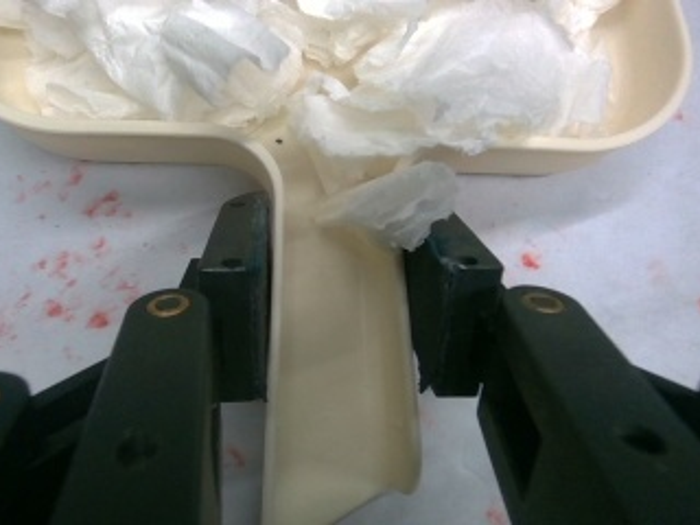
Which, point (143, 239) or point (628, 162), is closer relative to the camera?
point (143, 239)

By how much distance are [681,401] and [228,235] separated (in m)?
0.067

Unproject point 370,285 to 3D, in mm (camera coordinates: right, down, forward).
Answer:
(4, 4, 90)

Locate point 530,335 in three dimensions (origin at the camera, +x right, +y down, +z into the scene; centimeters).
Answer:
(2.3, 0.9, 6.3)

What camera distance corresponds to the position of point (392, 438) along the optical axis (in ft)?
0.283

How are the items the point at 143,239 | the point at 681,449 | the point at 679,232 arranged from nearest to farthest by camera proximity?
the point at 681,449
the point at 143,239
the point at 679,232

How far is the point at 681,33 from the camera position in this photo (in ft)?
0.351

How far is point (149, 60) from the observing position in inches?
3.31

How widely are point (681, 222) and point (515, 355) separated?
0.093 m

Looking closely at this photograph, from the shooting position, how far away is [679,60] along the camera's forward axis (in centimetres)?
10.6

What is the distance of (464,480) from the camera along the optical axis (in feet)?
0.336

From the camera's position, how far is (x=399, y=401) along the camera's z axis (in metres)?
0.086

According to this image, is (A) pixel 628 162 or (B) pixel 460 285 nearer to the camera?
(B) pixel 460 285

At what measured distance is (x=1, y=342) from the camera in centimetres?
9.2

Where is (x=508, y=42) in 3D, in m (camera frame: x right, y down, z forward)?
(0.028, -0.039, 0.087)

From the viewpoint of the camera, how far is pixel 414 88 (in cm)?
8.4

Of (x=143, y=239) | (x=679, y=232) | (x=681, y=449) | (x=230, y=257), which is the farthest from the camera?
(x=679, y=232)

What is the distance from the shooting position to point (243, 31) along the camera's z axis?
3.14 inches

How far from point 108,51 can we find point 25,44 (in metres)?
0.023

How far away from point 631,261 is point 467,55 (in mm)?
72

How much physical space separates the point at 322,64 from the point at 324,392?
63mm
